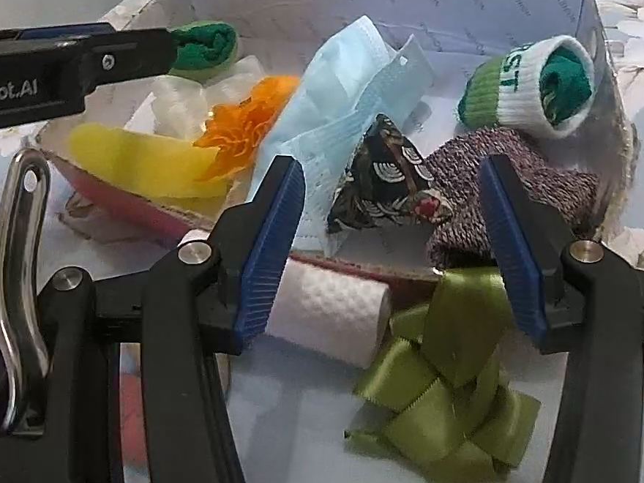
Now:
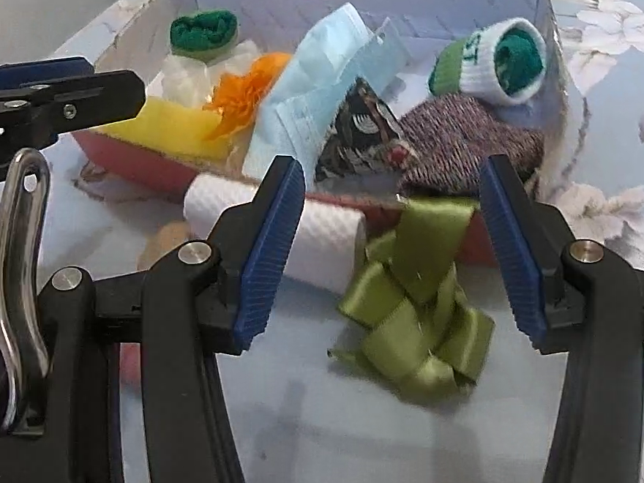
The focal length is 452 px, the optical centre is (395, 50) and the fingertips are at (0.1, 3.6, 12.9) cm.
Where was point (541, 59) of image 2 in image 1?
[590, 83]
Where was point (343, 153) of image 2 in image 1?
[361, 205]
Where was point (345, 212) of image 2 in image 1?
[366, 285]
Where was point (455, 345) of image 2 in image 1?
[494, 430]
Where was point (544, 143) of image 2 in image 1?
[599, 189]
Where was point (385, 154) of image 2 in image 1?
[412, 207]
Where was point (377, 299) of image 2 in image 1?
[403, 380]
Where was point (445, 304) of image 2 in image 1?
[486, 388]
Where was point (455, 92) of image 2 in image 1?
[492, 124]
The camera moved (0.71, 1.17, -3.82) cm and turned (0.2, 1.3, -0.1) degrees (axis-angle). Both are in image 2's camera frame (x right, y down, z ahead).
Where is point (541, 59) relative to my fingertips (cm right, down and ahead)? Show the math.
In image 1: (590, 83)
Lens distortion: too large to triangulate
Depth by eye ≈ 24.3 cm
Right of the camera ≈ 8.2 cm
Down from the camera ≈ 0.5 cm
Offset = (right, down, depth) − fingertips = (8.2, 0.5, 24.3) − (0.1, 3.6, 12.9) = (8.1, -3.1, 11.4) cm
Between the fingers? no
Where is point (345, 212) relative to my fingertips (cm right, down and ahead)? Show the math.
In image 1: (366, 285)
Lens distortion: too large to triangulate
Depth by eye ≈ 16.4 cm
Right of the camera ≈ -1.9 cm
Down from the camera ≈ 6.2 cm
Offset = (right, down, depth) − fingertips = (-1.9, 6.2, 16.4) − (0.1, 3.6, 12.9) = (-2.0, 2.6, 3.5) cm
Between the fingers? no
